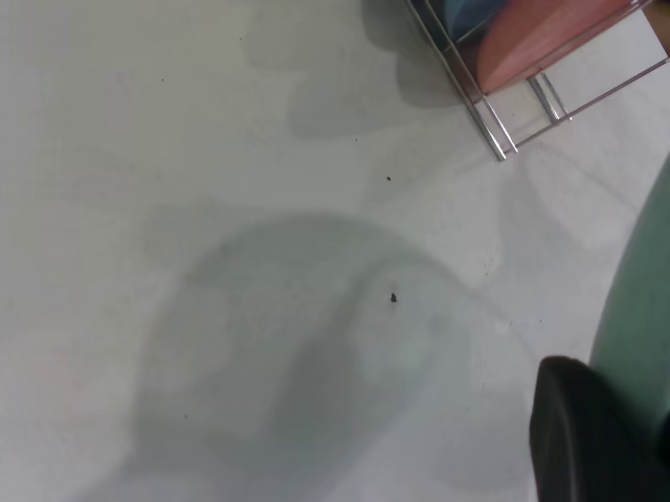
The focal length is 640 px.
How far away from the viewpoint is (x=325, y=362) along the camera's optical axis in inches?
10.68

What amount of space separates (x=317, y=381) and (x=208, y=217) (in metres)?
0.081

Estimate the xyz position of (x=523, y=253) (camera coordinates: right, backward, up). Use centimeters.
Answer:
(11.0, -39.0, 0.3)

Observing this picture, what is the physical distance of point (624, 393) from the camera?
0.107 metres

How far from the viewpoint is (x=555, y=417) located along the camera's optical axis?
0.104 m

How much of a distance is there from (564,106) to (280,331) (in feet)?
1.052

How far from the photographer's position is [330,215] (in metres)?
0.299

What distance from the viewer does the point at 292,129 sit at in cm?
30.0

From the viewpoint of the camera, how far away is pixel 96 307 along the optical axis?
218mm

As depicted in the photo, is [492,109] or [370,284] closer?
[370,284]

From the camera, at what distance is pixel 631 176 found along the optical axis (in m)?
0.515

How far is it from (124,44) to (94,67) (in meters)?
0.018

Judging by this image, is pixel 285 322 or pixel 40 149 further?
pixel 285 322

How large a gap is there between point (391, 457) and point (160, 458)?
0.105 metres

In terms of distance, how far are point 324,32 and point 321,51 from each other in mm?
12

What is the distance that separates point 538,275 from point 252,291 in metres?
0.206

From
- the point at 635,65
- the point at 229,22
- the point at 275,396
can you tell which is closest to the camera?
the point at 275,396

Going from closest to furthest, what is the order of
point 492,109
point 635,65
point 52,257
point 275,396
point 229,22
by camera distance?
point 52,257
point 275,396
point 229,22
point 492,109
point 635,65

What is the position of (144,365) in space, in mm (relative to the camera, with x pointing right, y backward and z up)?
(-68, -222, -37)

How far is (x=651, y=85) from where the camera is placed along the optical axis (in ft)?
1.962

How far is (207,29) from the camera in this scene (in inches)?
11.24

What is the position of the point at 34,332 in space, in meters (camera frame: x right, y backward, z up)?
(-0.097, -0.204, -0.023)

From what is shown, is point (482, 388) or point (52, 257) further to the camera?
point (482, 388)
